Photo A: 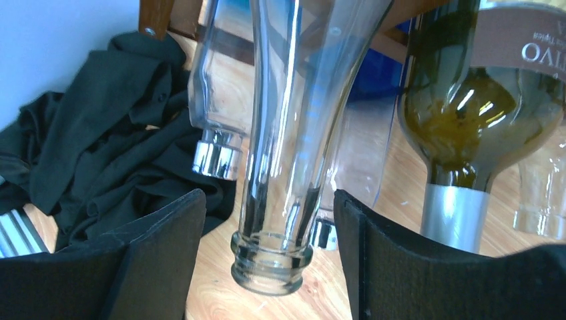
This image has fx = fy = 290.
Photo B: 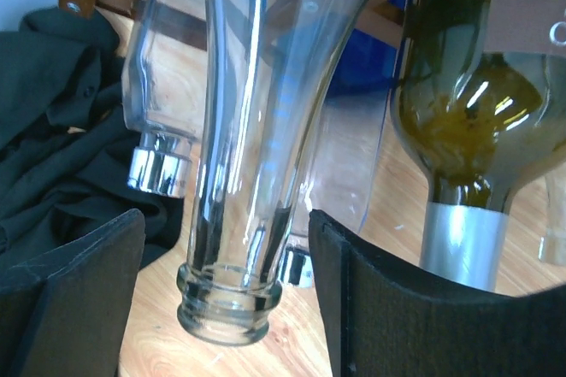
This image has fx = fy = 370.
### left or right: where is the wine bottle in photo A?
right

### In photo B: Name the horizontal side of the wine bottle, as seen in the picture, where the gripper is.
left

